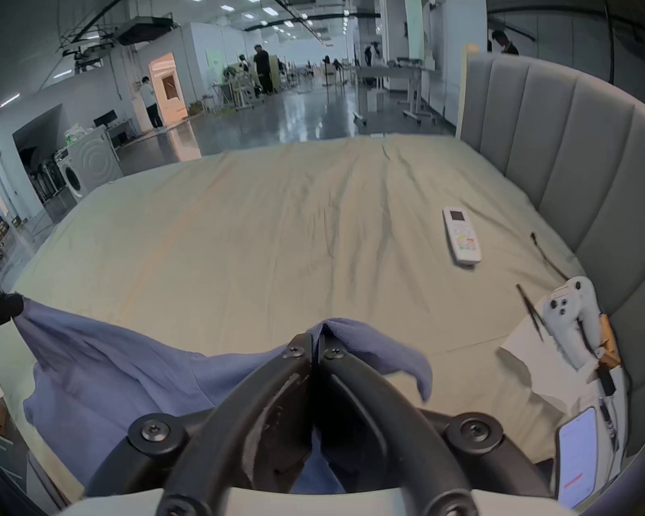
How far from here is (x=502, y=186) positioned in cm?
46.8

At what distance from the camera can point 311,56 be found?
4578 millimetres

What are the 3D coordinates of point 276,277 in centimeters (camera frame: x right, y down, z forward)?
(-7.2, 3.1, 36.0)

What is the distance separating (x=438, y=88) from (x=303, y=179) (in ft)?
11.30

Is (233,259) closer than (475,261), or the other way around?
(475,261)

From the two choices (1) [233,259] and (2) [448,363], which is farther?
(1) [233,259]

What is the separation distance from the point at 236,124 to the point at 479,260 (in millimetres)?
4233

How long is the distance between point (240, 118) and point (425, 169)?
4324 mm

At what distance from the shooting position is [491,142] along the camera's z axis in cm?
51.2

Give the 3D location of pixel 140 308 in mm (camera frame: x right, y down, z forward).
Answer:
(-329, 99, 326)

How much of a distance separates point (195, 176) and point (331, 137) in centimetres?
196.4

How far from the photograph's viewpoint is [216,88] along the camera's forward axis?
466.0cm

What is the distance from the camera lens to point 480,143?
0.57 metres

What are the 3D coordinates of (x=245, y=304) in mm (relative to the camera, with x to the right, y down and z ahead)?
(-116, 72, 329)

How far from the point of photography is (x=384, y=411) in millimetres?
58

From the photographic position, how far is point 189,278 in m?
0.37

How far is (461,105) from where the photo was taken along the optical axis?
62.5 centimetres

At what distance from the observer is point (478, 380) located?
21.8 cm

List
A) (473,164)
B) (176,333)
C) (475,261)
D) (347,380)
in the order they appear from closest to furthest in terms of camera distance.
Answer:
(347,380)
(176,333)
(475,261)
(473,164)

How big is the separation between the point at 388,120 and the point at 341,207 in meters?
2.92

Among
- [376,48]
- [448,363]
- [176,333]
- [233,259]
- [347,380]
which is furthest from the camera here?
[376,48]

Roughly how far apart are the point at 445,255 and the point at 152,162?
4059 mm

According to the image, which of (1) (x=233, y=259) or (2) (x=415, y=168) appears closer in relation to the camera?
(1) (x=233, y=259)
